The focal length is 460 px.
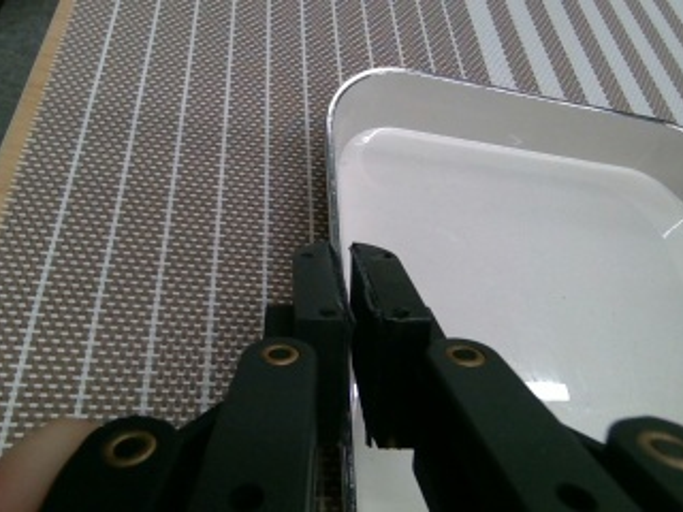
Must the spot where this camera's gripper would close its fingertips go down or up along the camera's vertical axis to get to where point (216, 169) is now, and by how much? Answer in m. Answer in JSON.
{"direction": "up", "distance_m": 0.032}

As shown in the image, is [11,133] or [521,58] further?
[521,58]

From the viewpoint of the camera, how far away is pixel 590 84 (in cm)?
20.7

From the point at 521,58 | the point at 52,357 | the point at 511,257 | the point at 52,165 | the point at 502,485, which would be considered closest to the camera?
the point at 502,485

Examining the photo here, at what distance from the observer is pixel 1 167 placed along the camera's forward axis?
109mm

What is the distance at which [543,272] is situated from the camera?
0.135m

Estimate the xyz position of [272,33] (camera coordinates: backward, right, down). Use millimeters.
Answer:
(-162, -25, -79)

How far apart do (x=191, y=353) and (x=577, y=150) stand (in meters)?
0.150

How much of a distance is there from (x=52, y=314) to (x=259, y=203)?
58 mm

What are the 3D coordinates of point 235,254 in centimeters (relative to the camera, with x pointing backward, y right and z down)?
(-11.8, -2.7, 0.0)

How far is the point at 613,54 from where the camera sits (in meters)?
0.226

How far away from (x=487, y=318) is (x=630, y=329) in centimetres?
4.8

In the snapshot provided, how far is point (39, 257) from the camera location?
0.335 feet

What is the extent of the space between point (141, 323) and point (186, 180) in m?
0.042

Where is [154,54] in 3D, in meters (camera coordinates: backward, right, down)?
(-0.142, -0.059, -0.064)

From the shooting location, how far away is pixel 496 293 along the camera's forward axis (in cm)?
12.3

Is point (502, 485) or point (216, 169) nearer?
point (502, 485)

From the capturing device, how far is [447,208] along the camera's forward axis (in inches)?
5.41

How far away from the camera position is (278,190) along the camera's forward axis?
0.131 meters

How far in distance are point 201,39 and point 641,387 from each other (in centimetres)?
16.3

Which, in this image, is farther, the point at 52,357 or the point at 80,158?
the point at 80,158

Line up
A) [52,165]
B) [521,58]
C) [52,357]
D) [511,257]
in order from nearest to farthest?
[52,357]
[52,165]
[511,257]
[521,58]

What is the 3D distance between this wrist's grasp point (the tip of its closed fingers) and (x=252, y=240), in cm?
2.7

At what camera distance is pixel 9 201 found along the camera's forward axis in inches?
4.16

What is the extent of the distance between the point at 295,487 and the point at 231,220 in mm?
85

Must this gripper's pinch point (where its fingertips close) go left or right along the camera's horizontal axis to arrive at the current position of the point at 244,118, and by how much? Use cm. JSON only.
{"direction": "left", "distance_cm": 2.9}

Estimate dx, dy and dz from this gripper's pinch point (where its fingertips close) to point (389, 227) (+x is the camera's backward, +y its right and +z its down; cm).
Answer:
(-1.1, 1.3, -1.5)
